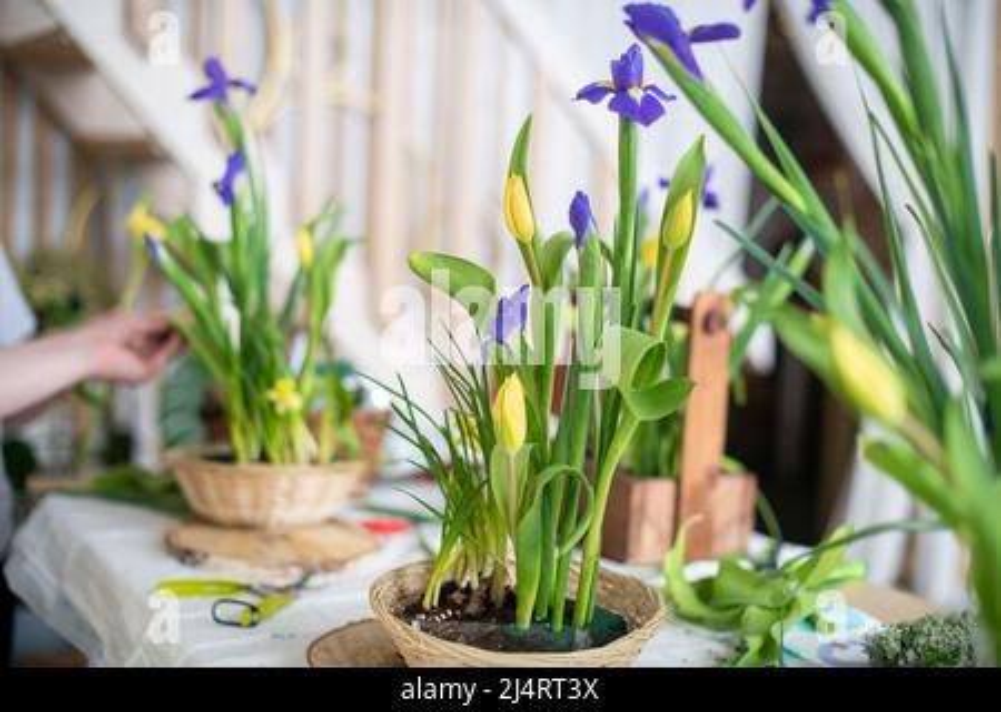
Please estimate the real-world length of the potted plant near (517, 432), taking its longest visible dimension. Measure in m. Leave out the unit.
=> 0.6
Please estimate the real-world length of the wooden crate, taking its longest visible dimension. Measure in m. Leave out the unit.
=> 0.3
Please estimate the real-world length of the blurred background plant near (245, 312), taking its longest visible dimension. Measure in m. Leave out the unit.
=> 0.5
